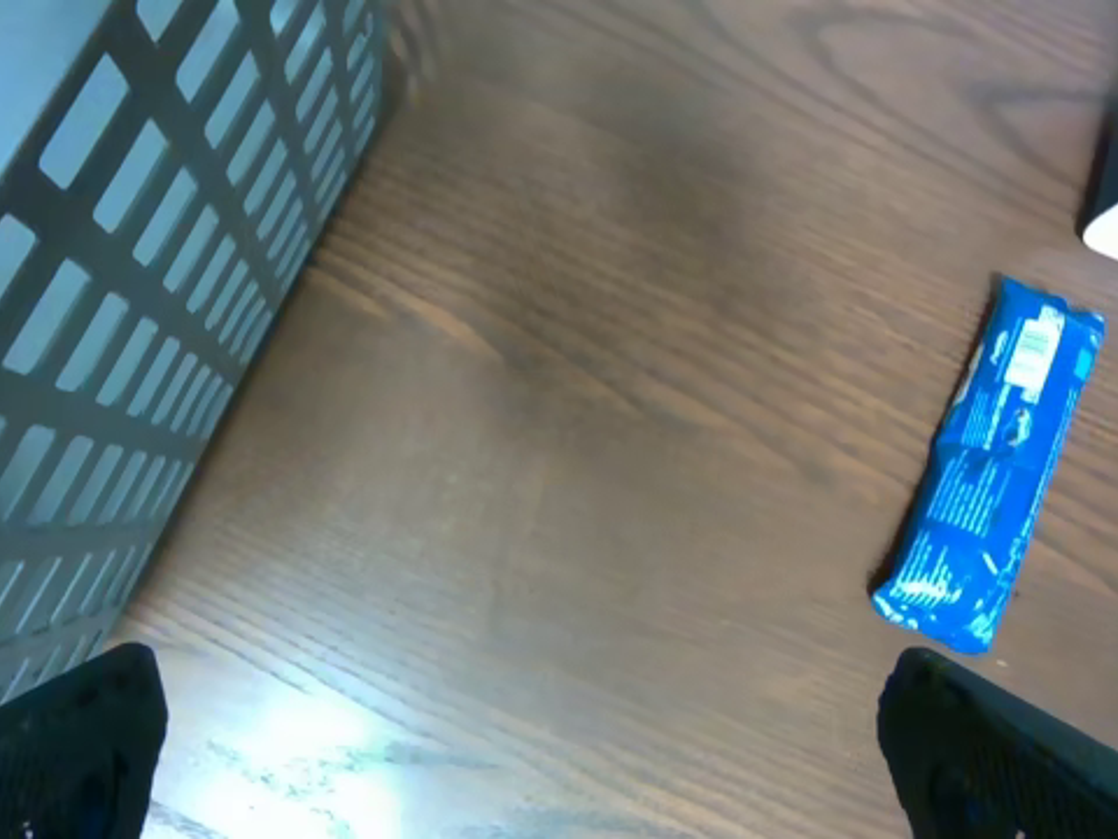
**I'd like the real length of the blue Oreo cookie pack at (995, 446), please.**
18.5 cm

